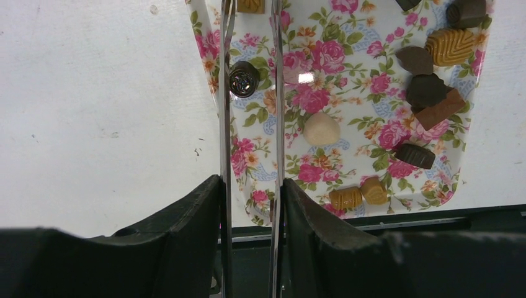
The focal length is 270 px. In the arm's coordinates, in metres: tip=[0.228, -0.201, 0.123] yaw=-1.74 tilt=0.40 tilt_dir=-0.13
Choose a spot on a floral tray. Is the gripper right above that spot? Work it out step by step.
Floral tray: pixel (345, 35)
Where the gripper would land: (259, 113)
Offset right in the image ≈ 0.068 m
Offset up in the image ≈ 0.066 m
Image right, in the arm's axes = (cos(yaw), sin(yaw)) = (cos(-1.74), sin(-1.74)) = (-0.168, -0.986)
Image up, in the arm's axes = (-sin(yaw), cos(yaw)) = (0.986, -0.168)
Move = offset right * image right + offset up * image up = 0.068 * (-0.168, -0.986) + 0.066 * (0.986, -0.168) = (0.054, -0.078) m
Goal = tip + move = (0.228, -0.201) + (0.054, -0.078) = (0.282, -0.279) m
Distance to move = sqrt(0.054^2 + (-0.078)^2) = 0.095 m
Lined up (within 0.02 m)? 0.095 >= 0.02, so no
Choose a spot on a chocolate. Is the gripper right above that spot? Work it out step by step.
Chocolate: pixel (472, 15)
Where the gripper would land: (259, 113)
Offset right in the image ≈ 0.149 m
Offset up in the image ≈ 0.081 m
Image right, in the arm's axes = (cos(yaw), sin(yaw)) = (cos(-1.74), sin(-1.74)) = (-0.168, -0.986)
Image up, in the arm's axes = (-sin(yaw), cos(yaw)) = (0.986, -0.168)
Move = offset right * image right + offset up * image up = 0.149 * (-0.168, -0.986) + 0.081 * (0.986, -0.168) = (0.055, -0.161) m
Goal = tip + move = (0.228, -0.201) + (0.055, -0.161) = (0.283, -0.362) m
Distance to move = sqrt(0.055^2 + (-0.161)^2) = 0.170 m
Lined up (within 0.02 m)? 0.170 >= 0.02, so no
